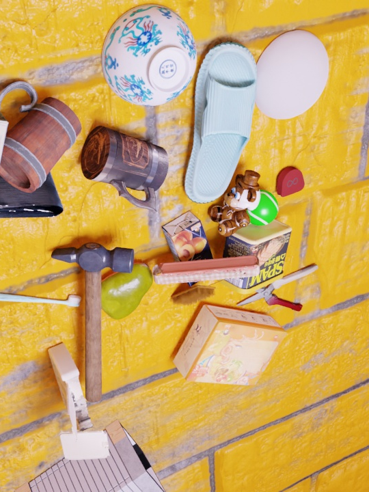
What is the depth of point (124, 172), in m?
0.89
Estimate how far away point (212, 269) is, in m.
1.05
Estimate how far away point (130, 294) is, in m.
1.06
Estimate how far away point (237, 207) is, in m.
1.05
